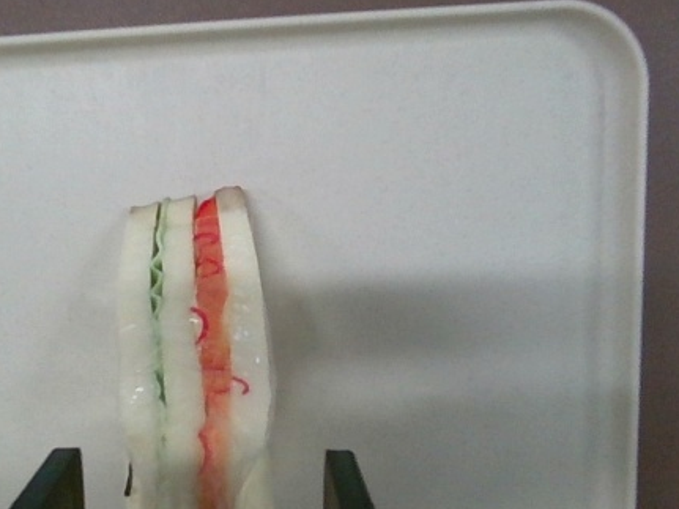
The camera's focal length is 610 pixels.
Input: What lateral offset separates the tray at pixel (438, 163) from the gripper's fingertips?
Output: 8.7 centimeters right, approximately.
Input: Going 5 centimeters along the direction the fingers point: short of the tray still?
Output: yep
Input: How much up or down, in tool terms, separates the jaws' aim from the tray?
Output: Offset is 8.4 centimeters up.
